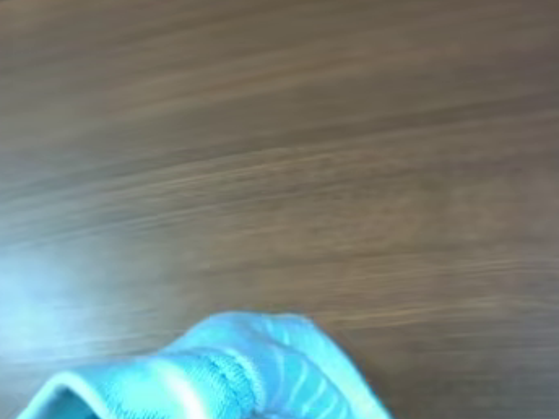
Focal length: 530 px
<question>what is distance between point <452, 194> and point <528, 333>
Answer in centimeters. Tell me briefly.</question>
<answer>The direct distance between point <452, 194> and point <528, 333> works out to 11.0 cm.</answer>
<question>what is distance between point <332, 260> and point <532, 259>
Answer in centimeters. Tell me briefly.</question>
<answer>The direct distance between point <332, 260> and point <532, 259> works out to 13.8 cm.</answer>
<question>what is distance between point <433, 395> and point <379, 254>
Answer in centimeters. Tell me briefly.</question>
<answer>The direct distance between point <433, 395> and point <379, 254> works out to 10.5 cm.</answer>
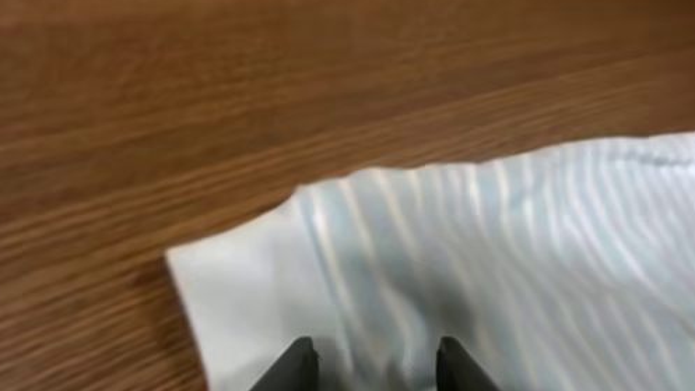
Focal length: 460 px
<question>what is distance between point <206, 347> and point <221, 335>
Answer in centimeters. Tell me briefly.</question>
<answer>The direct distance between point <206, 347> and point <221, 335> works out to 0.4 cm.</answer>
<question>what is distance between point <443, 105> and point <277, 41>
Answer in centimeters. Tell me briefly.</question>
<answer>The direct distance between point <443, 105> and point <277, 41> works out to 6.2 cm.</answer>
<question>what is distance between point <656, 338> and point <350, 137>
Answer in centimeters. Tell me briefly.</question>
<answer>The direct distance between point <656, 338> and point <350, 137> works out to 12.3 cm.</answer>
